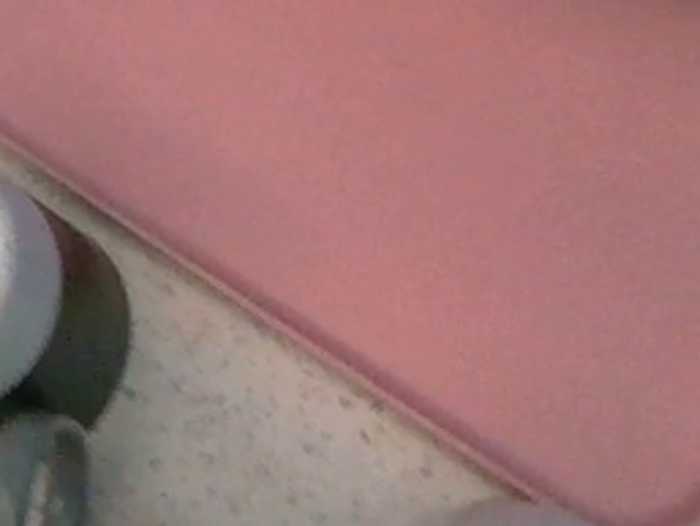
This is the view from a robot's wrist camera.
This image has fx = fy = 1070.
(1) how far away is the spot at (298,181) from the camera in this shot
A rough figure will do.
Solution: 15 in
(2) Compute the depth of the spot at (14,96) in camera coordinates. A rough figure will do.
Solution: 15 in
(3) Depth to the spot at (145,358), please. A rough figure will do.
Solution: 14 in
(4) Report the depth value at the spot at (202,320). A rough figure will do.
Solution: 14 in
(5) please estimate depth for the spot at (657,317)
A rough figure will do.
Solution: 14 in
(6) Compute the depth of the spot at (44,173) in camera coordinates. A rough figure will do.
Solution: 15 in
(7) Tell me the distance from the viewpoint to the spot at (638,61). A rough figure will do.
Solution: 15 in
